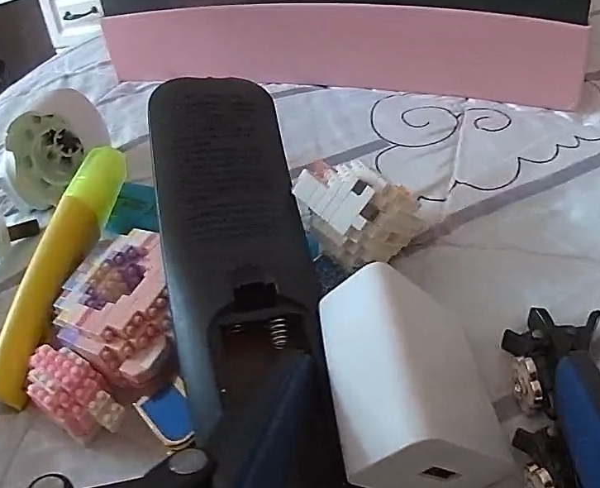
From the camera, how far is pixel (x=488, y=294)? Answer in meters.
0.150
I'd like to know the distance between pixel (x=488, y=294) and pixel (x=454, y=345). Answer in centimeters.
3.9
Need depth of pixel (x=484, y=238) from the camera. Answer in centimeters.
16.7
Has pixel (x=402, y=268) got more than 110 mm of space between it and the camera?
yes
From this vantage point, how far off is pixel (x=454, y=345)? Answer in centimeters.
11.8
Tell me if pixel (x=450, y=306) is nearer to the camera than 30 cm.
yes
